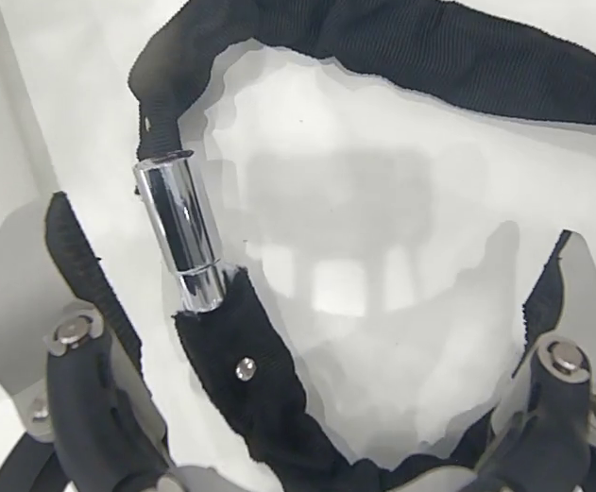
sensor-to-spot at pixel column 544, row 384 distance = 7.8cm.
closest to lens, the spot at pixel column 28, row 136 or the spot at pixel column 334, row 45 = The spot at pixel column 334, row 45.
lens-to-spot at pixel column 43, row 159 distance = 17.9cm.
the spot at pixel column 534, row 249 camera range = 15.8cm.
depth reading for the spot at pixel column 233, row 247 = 17.0cm.
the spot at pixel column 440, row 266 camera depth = 16.1cm.
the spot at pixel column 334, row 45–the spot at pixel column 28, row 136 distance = 12.5cm.
